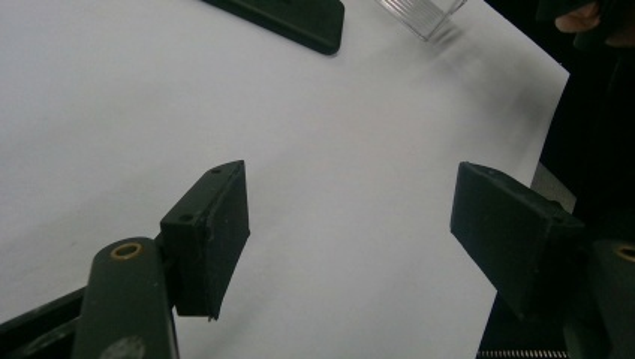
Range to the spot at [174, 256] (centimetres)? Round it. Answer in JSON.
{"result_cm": 7}

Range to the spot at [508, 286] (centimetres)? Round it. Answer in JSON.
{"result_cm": 8}

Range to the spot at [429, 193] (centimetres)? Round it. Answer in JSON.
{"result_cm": 24}

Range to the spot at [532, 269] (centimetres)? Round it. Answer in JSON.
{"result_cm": 7}

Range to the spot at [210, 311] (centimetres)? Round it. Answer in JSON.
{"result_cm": 7}

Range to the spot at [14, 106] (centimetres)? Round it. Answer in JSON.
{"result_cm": 15}

